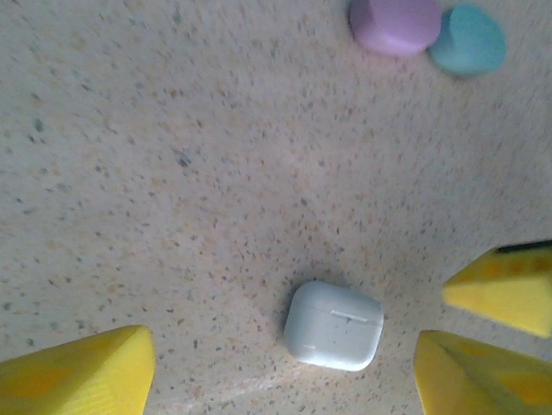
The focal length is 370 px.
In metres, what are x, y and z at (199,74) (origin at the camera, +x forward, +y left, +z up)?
(0.193, 0.040, 0.069)

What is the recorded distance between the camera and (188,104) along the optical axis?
190mm

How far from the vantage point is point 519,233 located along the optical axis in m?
0.30

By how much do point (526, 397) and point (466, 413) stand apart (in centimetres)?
1.1

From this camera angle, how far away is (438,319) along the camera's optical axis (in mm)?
260

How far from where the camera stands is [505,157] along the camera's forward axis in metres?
0.30

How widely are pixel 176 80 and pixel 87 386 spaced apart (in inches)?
6.14

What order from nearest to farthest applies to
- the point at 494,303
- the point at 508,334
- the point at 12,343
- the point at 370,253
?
the point at 12,343, the point at 494,303, the point at 370,253, the point at 508,334

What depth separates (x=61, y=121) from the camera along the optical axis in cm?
16.5

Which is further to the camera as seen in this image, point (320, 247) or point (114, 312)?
point (320, 247)

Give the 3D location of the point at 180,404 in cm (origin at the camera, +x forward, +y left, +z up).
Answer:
(18.2, 4.8, -9.8)

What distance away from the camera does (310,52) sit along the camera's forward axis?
0.22 metres

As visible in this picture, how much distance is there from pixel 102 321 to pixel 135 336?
0.317 feet

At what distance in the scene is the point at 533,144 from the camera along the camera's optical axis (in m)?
0.32

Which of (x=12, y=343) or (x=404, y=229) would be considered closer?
(x=12, y=343)

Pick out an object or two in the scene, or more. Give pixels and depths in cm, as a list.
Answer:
- white charging case [333,325]: 19.7 cm

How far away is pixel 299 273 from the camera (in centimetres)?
21.4

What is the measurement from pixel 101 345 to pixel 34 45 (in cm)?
14.7
